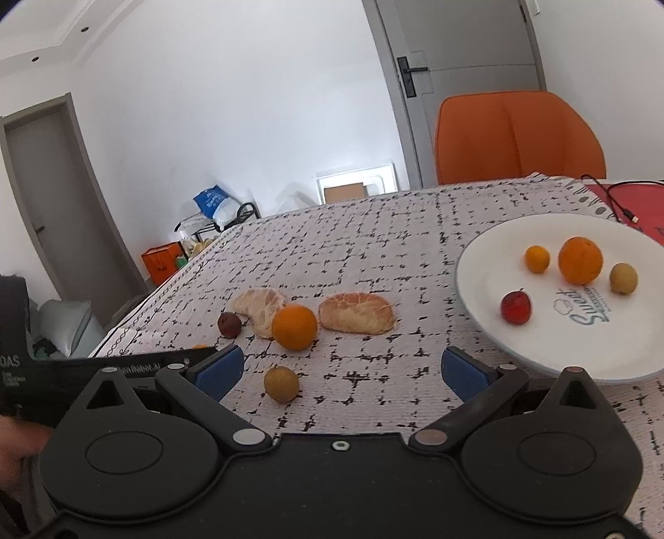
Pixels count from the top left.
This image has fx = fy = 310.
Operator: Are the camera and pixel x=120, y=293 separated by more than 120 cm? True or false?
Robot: true
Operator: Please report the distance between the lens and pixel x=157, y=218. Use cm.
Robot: 221.0 cm
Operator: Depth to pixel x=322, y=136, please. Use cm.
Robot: 165.4 cm
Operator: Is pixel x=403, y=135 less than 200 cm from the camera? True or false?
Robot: true
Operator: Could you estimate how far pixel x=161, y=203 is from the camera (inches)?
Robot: 83.6 in
